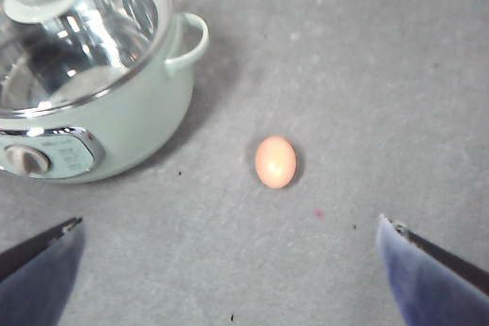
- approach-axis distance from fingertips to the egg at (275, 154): 0.29 m.
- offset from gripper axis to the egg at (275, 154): Right by 0.04 m, then down by 0.09 m.
